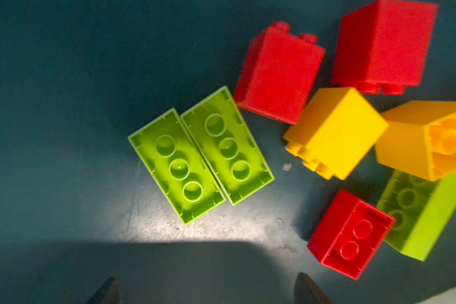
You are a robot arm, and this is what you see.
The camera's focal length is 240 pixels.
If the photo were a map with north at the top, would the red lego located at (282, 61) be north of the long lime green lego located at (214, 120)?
yes

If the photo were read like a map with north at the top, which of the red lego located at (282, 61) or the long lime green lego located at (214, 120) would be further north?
the red lego

